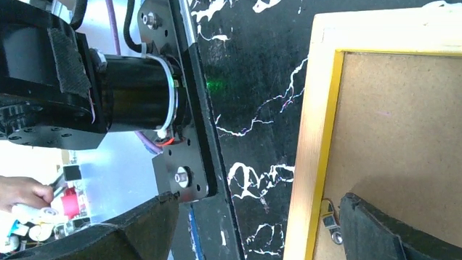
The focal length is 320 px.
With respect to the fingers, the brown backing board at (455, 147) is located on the right.
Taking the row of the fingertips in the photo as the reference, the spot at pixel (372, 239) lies below it.
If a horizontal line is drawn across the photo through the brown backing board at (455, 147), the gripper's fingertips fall below it.
